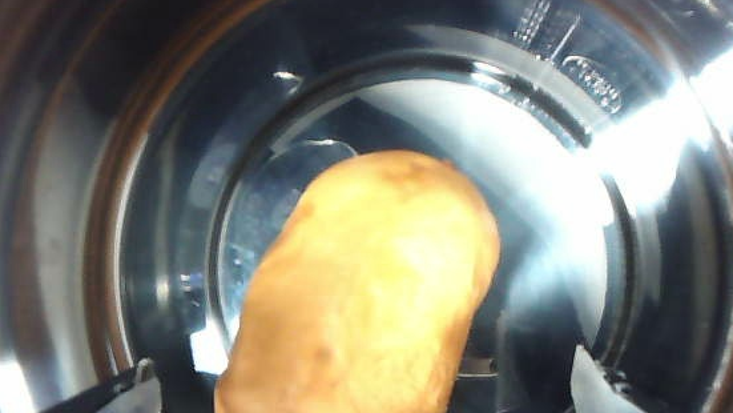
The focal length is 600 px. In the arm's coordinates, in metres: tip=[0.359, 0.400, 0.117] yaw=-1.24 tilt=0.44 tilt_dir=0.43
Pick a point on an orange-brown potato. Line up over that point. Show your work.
Orange-brown potato: at (362, 329)
Where the gripper would land: (370, 377)
Gap right in the picture ~ -0.001 m
Gap up in the picture ~ 0.011 m
Picture right, in the arm's axes = (cos(yaw), sin(yaw)) = (cos(-1.24), sin(-1.24)) = (0.325, -0.946)
Picture up, in the arm's axes = (-sin(yaw), cos(yaw)) = (0.946, 0.325)
Move = gap right * picture right + gap up * picture up = -0.001 * (0.325, -0.946) + 0.011 * (0.946, 0.325) = (0.010, 0.005) m
Goal = tip + move = (0.359, 0.400) + (0.010, 0.005) = (0.369, 0.405) m
Distance to move = sqrt(0.010**2 + 0.005**2) = 0.011 m
Lined up before moving (within 0.02 m)? 0.011 < 0.02, so yes
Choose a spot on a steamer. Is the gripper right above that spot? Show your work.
Steamer: at (55, 211)
Where the gripper would land: (370, 377)
Gap right in the picture ~ -0.087 m
Gap up in the picture ~ 0.039 m
Picture right, in the arm's axes = (cos(yaw), sin(yaw)) = (cos(-1.24), sin(-1.24)) = (0.325, -0.946)
Picture up, in the arm's axes = (-sin(yaw), cos(yaw)) = (0.946, 0.325)
Move = gap right * picture right + gap up * picture up = -0.087 * (0.325, -0.946) + 0.039 * (0.946, 0.325) = (0.009, 0.095) m
Goal = tip + move = (0.359, 0.400) + (0.009, 0.095) = (0.368, 0.495) m
Distance to move = sqrt(0.009**2 + 0.095**2) = 0.095 m
Lined up (within 0.02 m)? 0.095 >= 0.02, so no
